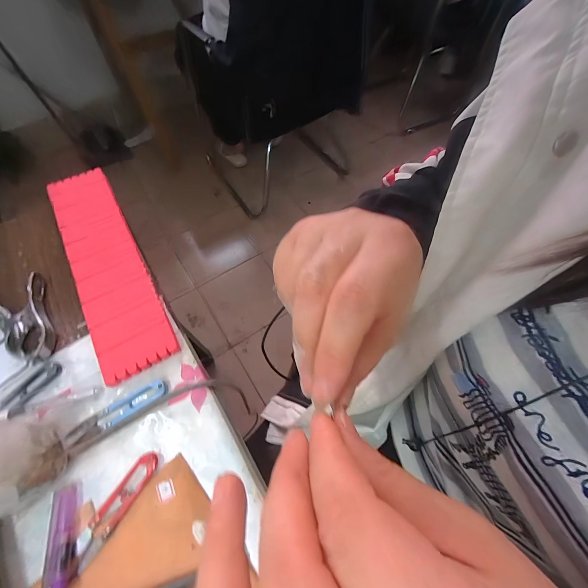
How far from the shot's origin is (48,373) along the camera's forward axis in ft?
0.972

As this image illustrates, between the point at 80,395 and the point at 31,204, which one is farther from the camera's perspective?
the point at 31,204

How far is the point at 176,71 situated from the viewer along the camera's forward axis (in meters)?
1.148

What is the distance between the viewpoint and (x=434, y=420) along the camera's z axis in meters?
0.262

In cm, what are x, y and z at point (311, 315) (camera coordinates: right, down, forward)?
(0.7, 0.9, 11.7)

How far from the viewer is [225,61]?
705 mm

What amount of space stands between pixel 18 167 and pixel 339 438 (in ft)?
6.328

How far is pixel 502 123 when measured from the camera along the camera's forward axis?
0.155 m

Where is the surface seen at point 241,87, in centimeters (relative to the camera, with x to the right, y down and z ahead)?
(-15.0, -59.3, 77.8)

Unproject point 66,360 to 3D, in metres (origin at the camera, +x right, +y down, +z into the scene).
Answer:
(-0.256, 0.075, 0.306)

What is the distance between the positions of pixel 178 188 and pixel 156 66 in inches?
18.29

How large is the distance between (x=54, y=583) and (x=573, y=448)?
38.0 cm

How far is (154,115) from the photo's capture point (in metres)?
1.245

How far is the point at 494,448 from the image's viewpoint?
19.6 cm

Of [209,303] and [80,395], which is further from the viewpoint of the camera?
[209,303]

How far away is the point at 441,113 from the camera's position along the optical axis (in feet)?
5.027

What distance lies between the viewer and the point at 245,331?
1009mm

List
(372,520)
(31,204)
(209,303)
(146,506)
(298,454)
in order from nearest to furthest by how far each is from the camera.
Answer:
(372,520), (298,454), (146,506), (209,303), (31,204)

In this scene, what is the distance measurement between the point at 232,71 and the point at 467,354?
0.881m

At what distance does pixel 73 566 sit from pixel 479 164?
0.423 m

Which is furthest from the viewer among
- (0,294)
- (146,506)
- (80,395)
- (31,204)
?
(31,204)

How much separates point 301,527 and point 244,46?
0.889 m
